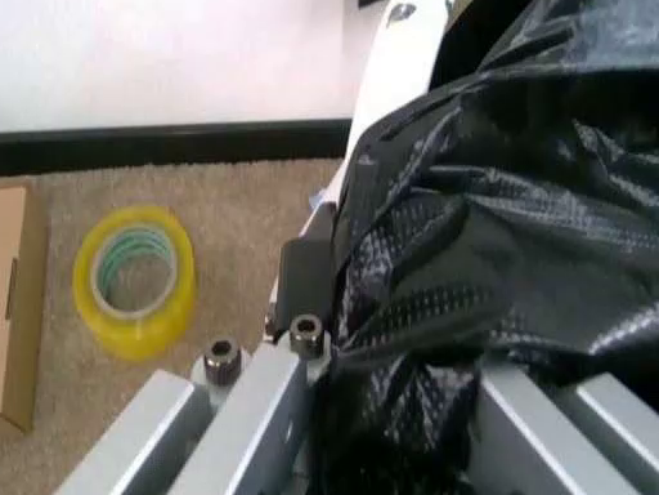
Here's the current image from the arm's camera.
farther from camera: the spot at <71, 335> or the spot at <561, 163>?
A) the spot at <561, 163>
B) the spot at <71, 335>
B
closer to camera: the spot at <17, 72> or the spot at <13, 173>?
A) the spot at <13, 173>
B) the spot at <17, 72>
B
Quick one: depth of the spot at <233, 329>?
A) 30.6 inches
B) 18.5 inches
B
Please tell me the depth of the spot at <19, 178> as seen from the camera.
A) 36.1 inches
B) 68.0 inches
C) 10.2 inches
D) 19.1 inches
D
